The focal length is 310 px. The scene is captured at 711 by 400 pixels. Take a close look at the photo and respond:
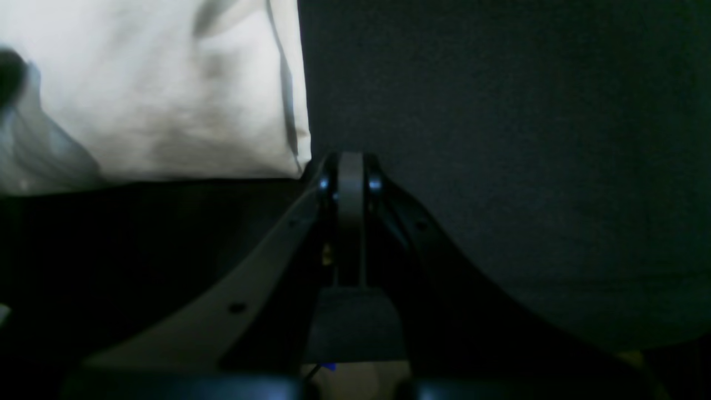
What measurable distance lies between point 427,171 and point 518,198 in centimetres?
6.1

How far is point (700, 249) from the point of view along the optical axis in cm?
19.7

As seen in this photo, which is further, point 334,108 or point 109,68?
point 334,108

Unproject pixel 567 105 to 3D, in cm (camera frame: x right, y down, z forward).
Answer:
(12.8, -5.7, 18.4)

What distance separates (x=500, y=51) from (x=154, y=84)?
18.8cm

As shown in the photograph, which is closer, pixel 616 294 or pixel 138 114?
pixel 138 114

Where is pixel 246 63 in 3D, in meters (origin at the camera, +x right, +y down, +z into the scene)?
(-0.054, -0.067, 0.149)

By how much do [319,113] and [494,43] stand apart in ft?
0.367

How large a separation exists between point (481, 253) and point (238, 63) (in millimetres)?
182

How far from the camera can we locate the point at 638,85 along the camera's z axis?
7.11 inches

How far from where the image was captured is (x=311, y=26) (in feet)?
0.595

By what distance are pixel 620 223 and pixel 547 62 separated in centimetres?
11.4

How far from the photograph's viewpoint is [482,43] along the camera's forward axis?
0.179m

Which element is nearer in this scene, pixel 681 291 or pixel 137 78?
pixel 137 78

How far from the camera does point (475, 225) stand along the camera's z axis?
0.653 ft

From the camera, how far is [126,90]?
0.145 m

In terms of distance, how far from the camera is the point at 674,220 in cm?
19.4

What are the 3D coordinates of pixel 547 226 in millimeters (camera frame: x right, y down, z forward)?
(124, 17, 198)

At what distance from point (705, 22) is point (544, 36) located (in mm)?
94

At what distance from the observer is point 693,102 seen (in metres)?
0.181

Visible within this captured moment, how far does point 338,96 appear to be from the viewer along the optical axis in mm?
188
